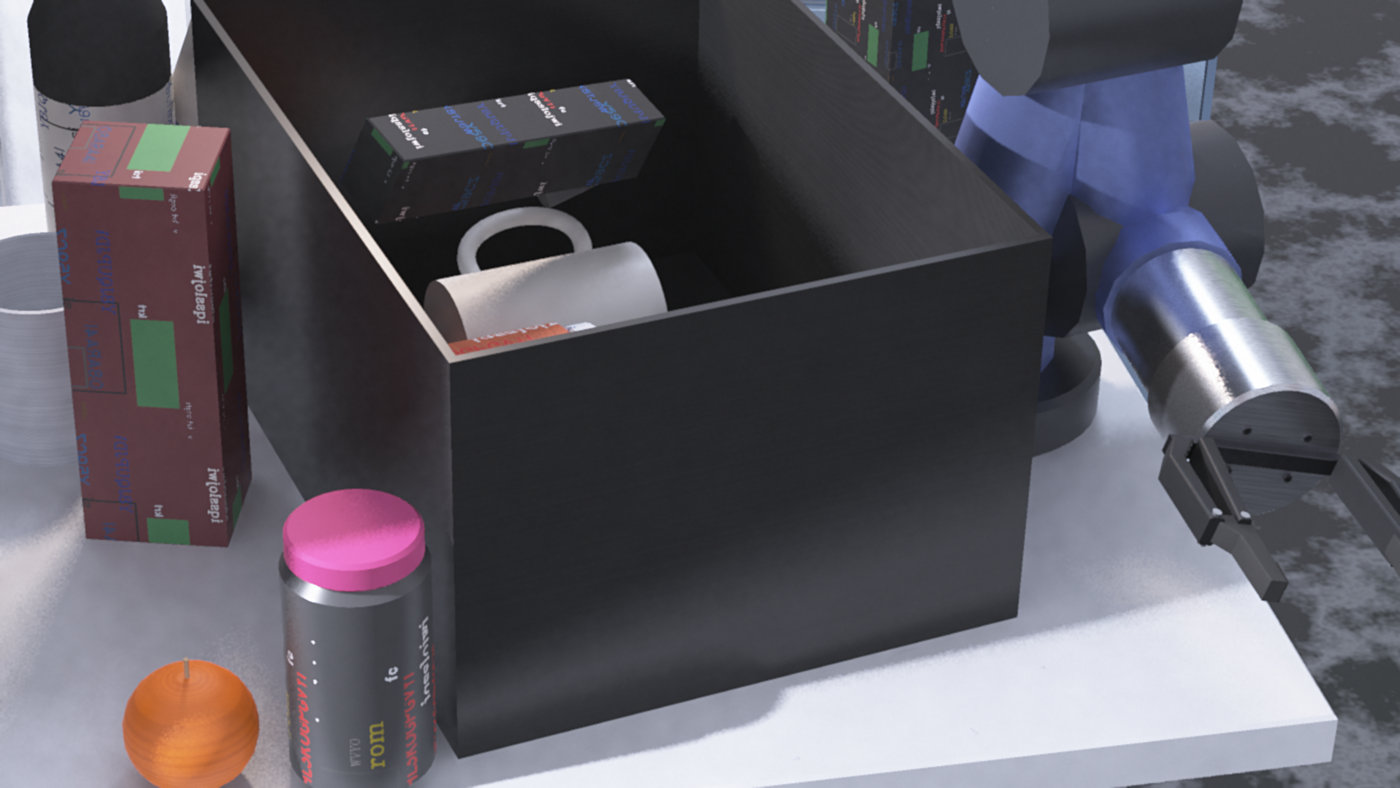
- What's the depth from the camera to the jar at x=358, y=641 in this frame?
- Approximately 1.44 m.
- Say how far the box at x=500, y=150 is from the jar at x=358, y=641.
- Straight line: 0.34 m.
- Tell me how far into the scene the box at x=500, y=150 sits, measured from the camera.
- Maybe 1.67 m.
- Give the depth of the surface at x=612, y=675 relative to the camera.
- 1.53 m.
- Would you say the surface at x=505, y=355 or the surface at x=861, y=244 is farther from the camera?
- The surface at x=861, y=244, it's more distant.
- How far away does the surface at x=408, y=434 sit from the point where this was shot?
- Roughly 1.48 m.
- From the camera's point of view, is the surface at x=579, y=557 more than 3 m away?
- nope
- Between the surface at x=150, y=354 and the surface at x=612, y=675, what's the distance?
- It's about 0.29 m.
